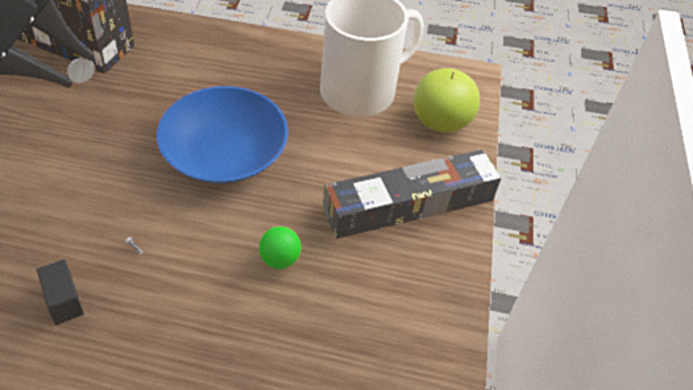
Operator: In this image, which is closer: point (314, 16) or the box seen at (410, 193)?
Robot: The box seen at (410, 193).
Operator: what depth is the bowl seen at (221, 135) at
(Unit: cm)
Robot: 78 cm.
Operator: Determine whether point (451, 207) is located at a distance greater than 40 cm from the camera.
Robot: Yes.
